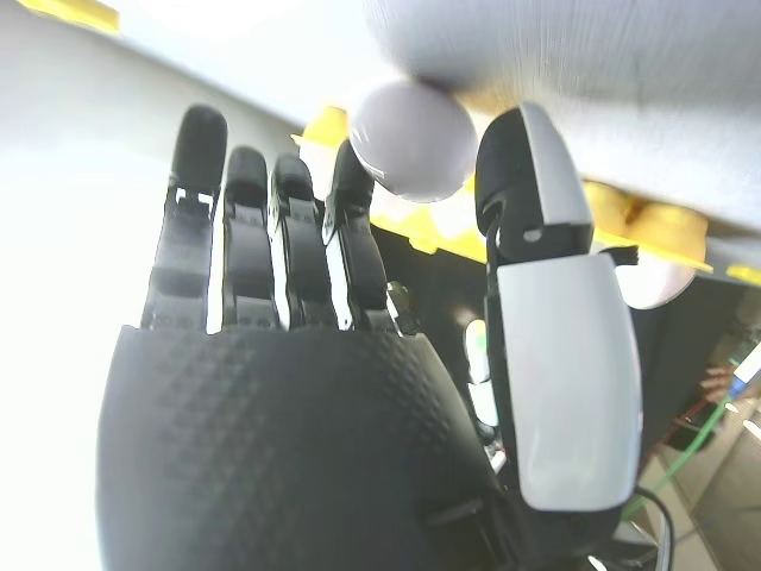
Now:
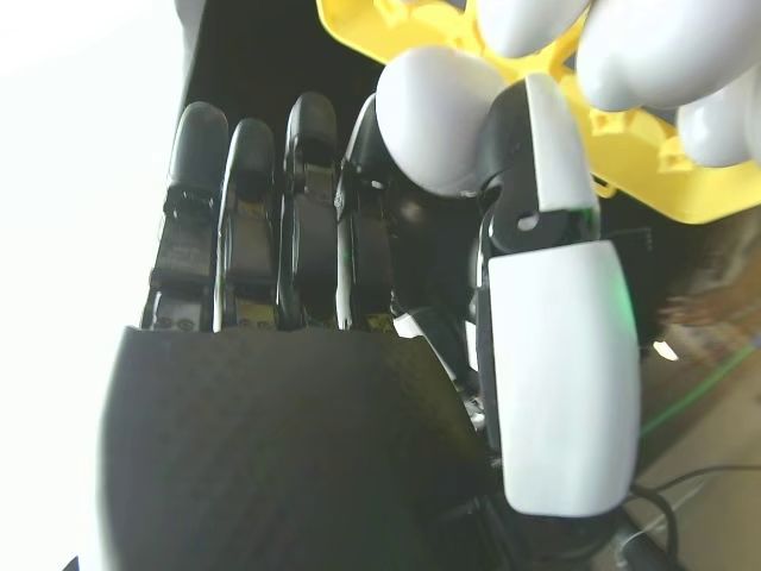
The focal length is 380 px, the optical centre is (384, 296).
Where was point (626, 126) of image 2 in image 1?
hidden
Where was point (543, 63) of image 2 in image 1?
hidden
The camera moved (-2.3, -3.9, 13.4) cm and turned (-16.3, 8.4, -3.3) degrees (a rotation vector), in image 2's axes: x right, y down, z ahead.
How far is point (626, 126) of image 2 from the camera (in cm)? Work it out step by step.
Match in image 1: hidden, so can't triangulate
Depth by eye ~ 20.1 cm
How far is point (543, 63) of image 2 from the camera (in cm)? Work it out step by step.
Match in image 1: hidden, so can't triangulate
Depth by eye ~ 19.5 cm
